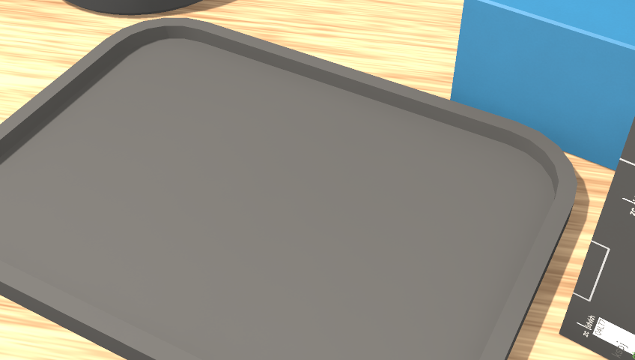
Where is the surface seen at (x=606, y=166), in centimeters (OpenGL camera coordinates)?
(12.9, 0.6, -36.6)

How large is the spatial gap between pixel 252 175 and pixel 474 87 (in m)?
0.110

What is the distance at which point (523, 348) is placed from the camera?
0.301 m

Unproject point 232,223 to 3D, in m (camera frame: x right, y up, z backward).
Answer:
(-0.035, -0.018, -0.341)

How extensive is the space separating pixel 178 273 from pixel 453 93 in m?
0.157

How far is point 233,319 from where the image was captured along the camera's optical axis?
30.7cm

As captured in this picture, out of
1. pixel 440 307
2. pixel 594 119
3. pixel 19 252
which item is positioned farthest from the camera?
pixel 594 119

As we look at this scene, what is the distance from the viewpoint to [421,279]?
0.320 m

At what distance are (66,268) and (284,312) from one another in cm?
8.9

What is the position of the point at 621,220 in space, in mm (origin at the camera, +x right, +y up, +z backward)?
(94, -13, -255)

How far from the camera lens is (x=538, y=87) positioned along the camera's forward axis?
0.360 m

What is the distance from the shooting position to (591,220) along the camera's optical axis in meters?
0.345

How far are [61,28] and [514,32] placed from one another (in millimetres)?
243

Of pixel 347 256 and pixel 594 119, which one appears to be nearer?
pixel 347 256

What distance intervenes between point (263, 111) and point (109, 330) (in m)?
0.139

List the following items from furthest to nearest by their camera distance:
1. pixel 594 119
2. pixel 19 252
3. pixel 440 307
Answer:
pixel 594 119
pixel 19 252
pixel 440 307

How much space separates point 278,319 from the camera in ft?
1.005

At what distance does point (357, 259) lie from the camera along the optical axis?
12.87 inches

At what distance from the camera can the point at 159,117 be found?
38.9 centimetres

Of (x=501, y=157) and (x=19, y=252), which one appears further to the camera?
(x=501, y=157)

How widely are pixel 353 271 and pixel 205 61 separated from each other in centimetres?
15.4

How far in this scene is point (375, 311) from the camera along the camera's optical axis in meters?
0.309

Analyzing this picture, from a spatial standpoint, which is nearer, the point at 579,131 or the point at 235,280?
the point at 235,280
